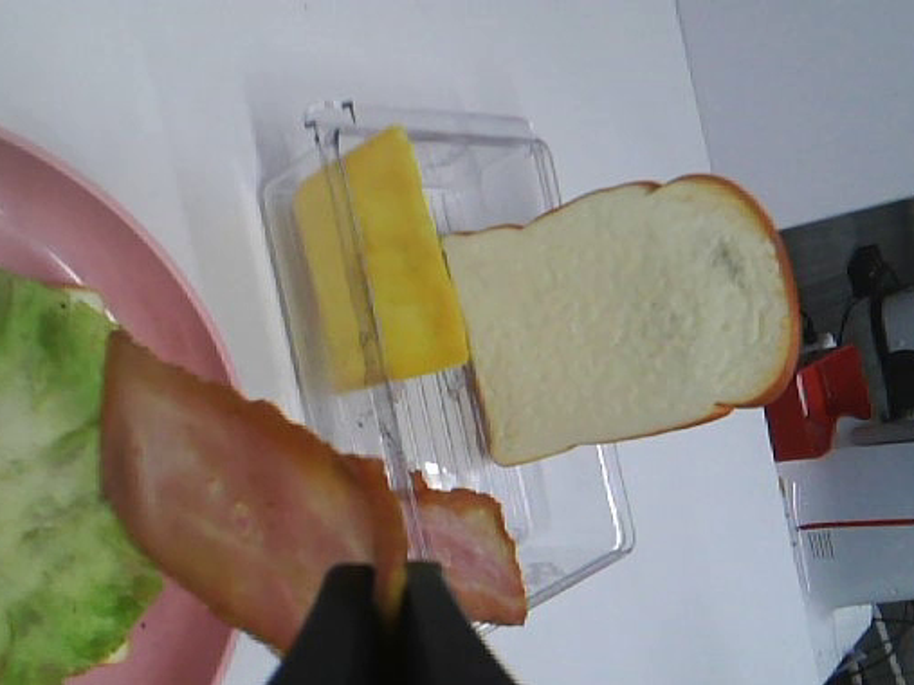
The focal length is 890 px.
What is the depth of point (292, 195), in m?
0.33
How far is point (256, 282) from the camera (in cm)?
33.4
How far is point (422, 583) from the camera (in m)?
0.11
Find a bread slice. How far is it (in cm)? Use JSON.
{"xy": [633, 314], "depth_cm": 35.9}
